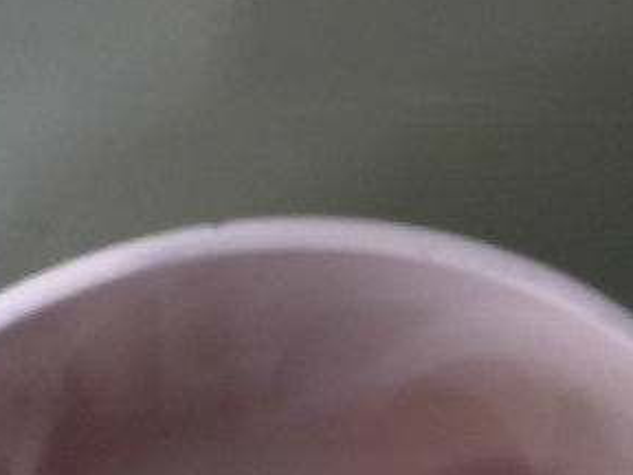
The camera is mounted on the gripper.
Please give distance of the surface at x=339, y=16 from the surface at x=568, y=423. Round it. Around 0.07 metres, point to point.
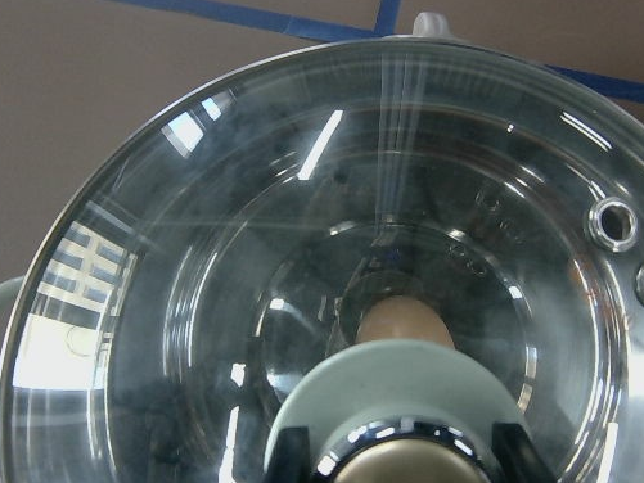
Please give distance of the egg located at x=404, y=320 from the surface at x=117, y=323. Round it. Around 0.12 metres, point to point.
